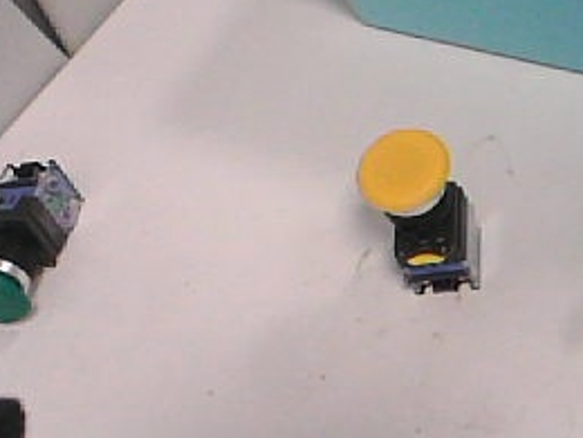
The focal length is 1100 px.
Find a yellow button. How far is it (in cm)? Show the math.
Position in the image: (404, 171)
Endpoints: (357, 171), (449, 171)
Size in the image = 449 - 357 = 92 px
Real size ≈ 3.6 cm
Depth = focal length × real size / size in the image = 1100 × 3.6 / 92 = 43.0 cm
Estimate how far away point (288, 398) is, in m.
0.461
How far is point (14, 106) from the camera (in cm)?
61.4
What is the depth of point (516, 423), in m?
0.424
